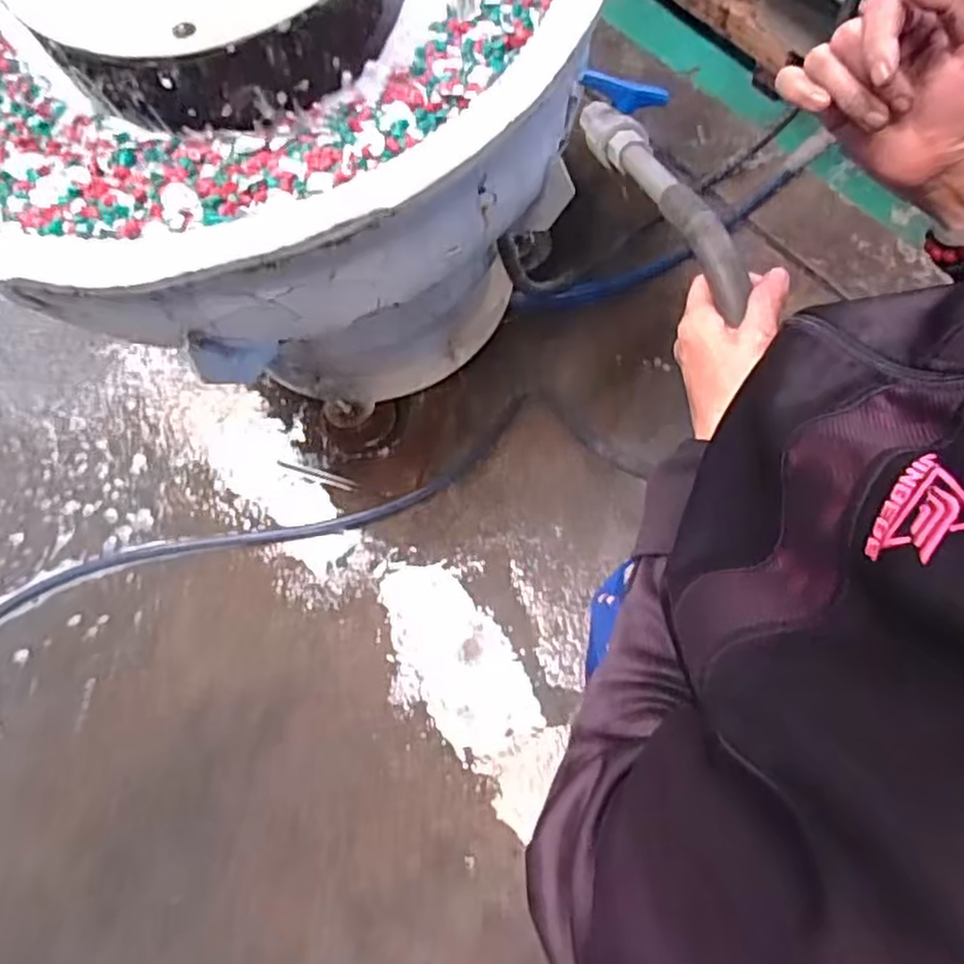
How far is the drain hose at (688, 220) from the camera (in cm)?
50.5
